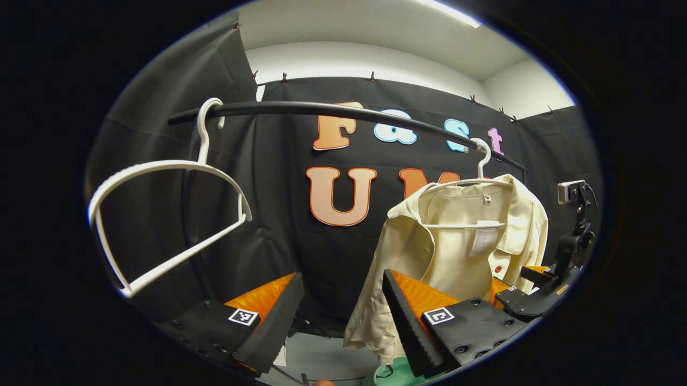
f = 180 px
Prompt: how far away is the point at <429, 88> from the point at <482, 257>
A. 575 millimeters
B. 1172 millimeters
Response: B

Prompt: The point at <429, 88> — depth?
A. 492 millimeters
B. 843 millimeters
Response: B

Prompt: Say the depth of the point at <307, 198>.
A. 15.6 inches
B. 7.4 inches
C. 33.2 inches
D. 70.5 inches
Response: C

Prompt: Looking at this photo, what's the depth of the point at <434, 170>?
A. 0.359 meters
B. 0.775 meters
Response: B

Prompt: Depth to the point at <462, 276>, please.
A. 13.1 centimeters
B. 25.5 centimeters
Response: B

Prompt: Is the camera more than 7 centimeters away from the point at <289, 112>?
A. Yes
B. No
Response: A

